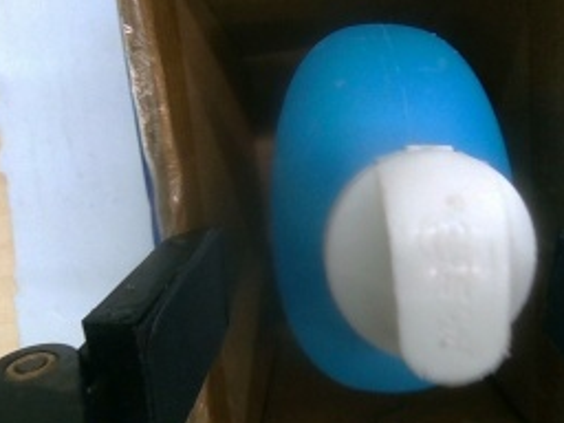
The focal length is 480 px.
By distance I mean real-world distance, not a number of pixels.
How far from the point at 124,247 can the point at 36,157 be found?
6.9cm

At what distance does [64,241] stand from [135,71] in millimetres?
209

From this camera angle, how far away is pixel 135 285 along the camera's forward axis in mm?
75

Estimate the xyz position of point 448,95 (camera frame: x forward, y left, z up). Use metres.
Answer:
(0.081, -0.029, 0.020)

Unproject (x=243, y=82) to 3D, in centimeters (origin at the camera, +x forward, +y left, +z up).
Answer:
(23.2, 1.7, 6.1)

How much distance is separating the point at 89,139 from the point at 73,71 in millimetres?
37

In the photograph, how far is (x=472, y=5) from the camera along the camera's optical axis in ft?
0.481

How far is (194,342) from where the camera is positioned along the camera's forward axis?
8.0 cm

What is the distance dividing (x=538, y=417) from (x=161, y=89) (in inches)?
5.02

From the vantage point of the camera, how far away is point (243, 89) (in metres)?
0.229

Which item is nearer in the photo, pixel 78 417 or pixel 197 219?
pixel 78 417

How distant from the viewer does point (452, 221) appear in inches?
2.53

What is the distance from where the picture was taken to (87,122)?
27.8 cm

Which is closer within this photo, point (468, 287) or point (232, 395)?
point (468, 287)

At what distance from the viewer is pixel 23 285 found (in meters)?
0.291

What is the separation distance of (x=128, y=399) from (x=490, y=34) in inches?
5.28

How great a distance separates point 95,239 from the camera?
283mm

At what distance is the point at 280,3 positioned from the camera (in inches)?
6.91

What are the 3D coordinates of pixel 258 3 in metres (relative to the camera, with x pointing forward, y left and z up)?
(0.173, 0.008, 0.073)

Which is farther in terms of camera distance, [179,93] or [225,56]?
[225,56]

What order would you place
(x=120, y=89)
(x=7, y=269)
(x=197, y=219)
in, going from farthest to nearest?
(x=7, y=269), (x=120, y=89), (x=197, y=219)

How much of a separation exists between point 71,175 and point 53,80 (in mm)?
52

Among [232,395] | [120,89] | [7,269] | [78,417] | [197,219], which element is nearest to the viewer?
[78,417]
